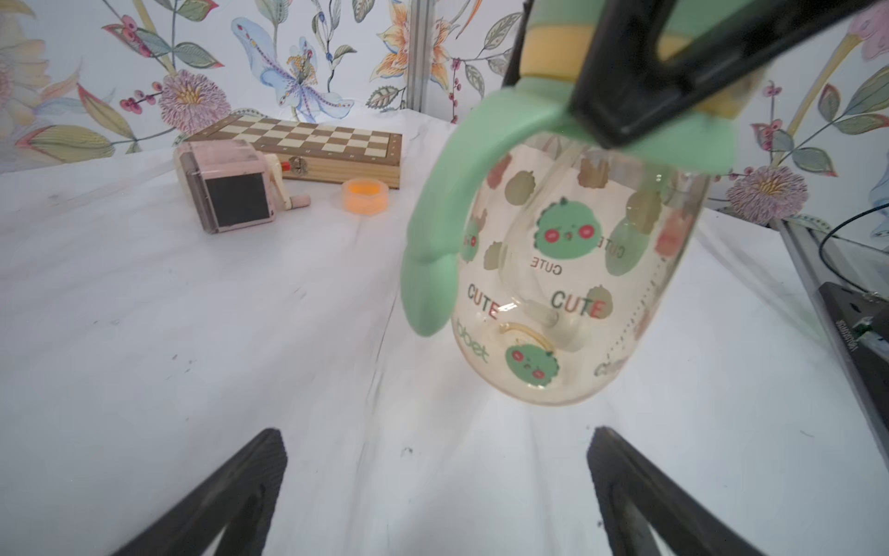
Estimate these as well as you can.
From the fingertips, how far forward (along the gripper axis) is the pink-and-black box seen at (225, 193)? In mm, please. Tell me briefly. 196 mm along the approach axis.
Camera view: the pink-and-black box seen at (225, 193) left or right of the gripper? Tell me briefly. For the pink-and-black box seen at (225, 193), it's left.
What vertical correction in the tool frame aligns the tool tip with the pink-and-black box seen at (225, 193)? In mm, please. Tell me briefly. It's 25 mm up.
